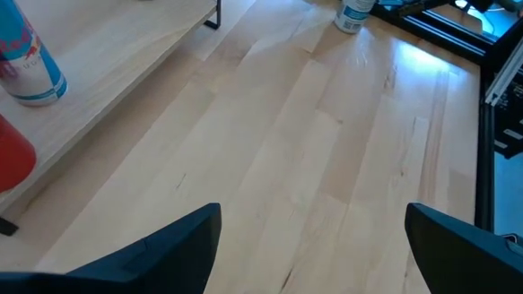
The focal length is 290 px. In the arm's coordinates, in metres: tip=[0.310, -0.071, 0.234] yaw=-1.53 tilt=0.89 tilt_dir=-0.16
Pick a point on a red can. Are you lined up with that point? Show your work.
Red can: at (15, 156)
Where the gripper would land if lowered straight down: (240, 289)
Gap right in the image ~ -0.214 m
Gap up in the image ~ 0.094 m
Image right, in the arm's axes = (cos(yaw), sin(yaw)) = (cos(-1.53), sin(-1.53)) = (0.041, -0.999)
Image up, in the arm's axes = (-sin(yaw), cos(yaw)) = (0.999, 0.041)
Move = gap right * image right + gap up * image up = -0.214 * (0.041, -0.999) + 0.094 * (0.999, 0.041) = (0.085, 0.218) m
Target = tip + move = (0.310, -0.071) + (0.085, 0.218) = (0.395, 0.147) m
Length of the move = sqrt(0.085**2 + 0.218**2) = 0.234 m
Lined up (within 0.02 m)? 0.234 >= 0.02, so no
